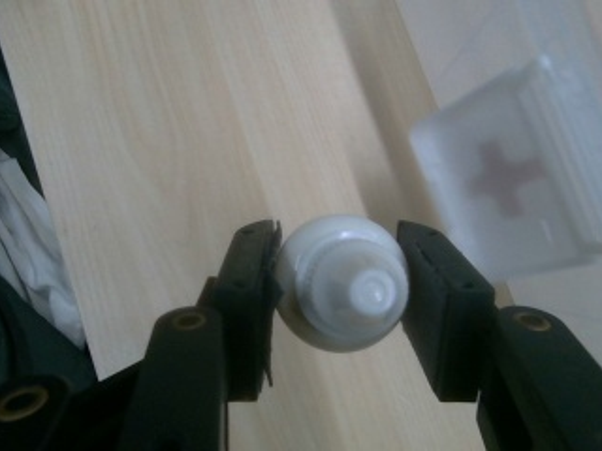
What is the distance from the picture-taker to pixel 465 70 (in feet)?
0.729

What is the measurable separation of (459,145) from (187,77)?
145 millimetres

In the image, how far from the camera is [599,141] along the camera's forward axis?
0.120m

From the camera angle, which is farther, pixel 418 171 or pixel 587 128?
pixel 418 171

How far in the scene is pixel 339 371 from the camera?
0.210 m

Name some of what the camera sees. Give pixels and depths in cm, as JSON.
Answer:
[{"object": "small white bottle", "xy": [341, 294], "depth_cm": 7.7}, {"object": "faded red cross", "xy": [501, 177], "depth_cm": 15.1}]

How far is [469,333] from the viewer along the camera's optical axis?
0.245 ft

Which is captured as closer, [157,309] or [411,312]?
[411,312]

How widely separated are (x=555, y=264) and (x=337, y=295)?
100 mm

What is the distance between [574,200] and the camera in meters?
0.127

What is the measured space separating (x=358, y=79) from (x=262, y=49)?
54mm

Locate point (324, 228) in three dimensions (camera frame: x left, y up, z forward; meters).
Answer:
(-0.005, -0.001, 0.086)

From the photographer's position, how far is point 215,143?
217 mm

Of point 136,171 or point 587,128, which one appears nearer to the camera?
point 587,128

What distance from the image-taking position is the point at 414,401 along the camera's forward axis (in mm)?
209

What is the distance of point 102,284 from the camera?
0.690 feet

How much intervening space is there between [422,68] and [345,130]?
5.5cm

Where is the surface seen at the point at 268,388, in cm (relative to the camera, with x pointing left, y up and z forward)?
(1.7, -8.3, 20.8)
